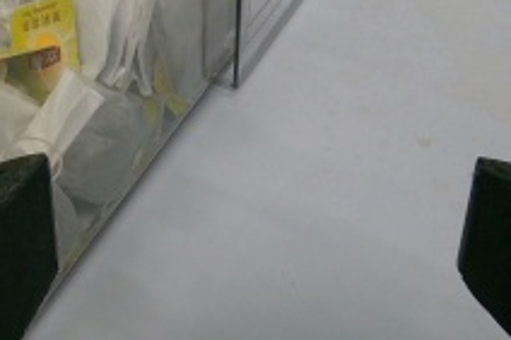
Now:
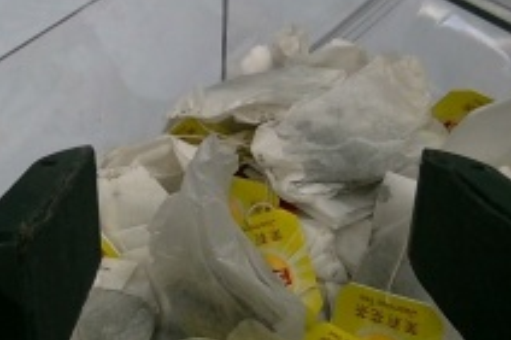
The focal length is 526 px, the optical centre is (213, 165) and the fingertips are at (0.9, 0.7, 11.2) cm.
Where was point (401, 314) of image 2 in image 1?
[48, 10]
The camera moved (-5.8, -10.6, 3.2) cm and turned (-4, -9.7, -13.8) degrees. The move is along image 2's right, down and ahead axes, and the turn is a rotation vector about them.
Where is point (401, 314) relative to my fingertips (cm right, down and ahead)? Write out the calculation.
Match in image 1: (48, 10)
Lens distortion: small
Without the rotation = (48, 10) rotated by (4, 9.7, 13.8) degrees = (183, -49)
Parallax in y = -49 - 314 = -363 px
Pixels from centre = -49 - 165 = -214 px
Depth = (focal length * move down - pixels from centre * move ahead) / parallax = (526 * (-10.6) - (-214) * 3.2) / (-363) = (-5575.6 - (-684.8)) / (-363) = -4890.8 / (-363) = 13.5 cm
Right of the camera = (x - centre x) * depth / focal length = (401 - 213) * 13.5 / 526 = 4.8 cm
Down from the camera = (y - centre y) * depth / focal length = (314 - 165) * 13.5 / 526 = 3.8 cm
Offset = (right, down, depth) - fingertips = (4.8, 3.8, 13.5) - (0.9, 0.7, 11.2) = (3.9, 3.1, 2.3) cm
Would closing now pinch that exact spot? no
